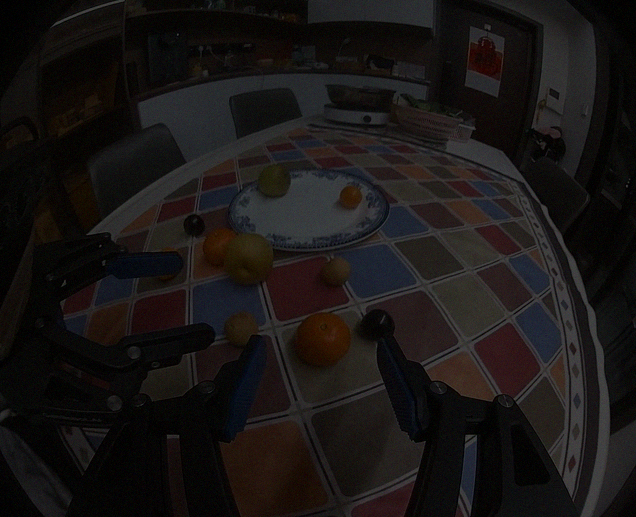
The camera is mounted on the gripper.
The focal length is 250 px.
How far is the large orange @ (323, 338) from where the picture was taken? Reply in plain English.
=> Close to 16.0 cm.
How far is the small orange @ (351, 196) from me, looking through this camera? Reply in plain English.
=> Estimated at 31.2 cm.
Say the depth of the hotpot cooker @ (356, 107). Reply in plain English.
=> Looks like 69.3 cm.
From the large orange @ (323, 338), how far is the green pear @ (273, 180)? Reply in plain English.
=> Close to 24.7 cm.
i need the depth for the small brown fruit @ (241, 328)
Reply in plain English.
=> Maybe 17.3 cm.
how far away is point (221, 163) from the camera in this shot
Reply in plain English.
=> Approximately 47.6 cm.
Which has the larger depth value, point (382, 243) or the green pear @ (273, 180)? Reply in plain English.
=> Probably the green pear @ (273, 180).
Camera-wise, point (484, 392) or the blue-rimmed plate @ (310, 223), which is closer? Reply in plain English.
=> I'd say point (484, 392).
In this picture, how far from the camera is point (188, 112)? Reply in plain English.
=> Estimated at 81.9 cm.
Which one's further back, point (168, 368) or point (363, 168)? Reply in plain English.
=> That would be point (363, 168).
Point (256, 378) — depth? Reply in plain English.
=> 10.2 cm.
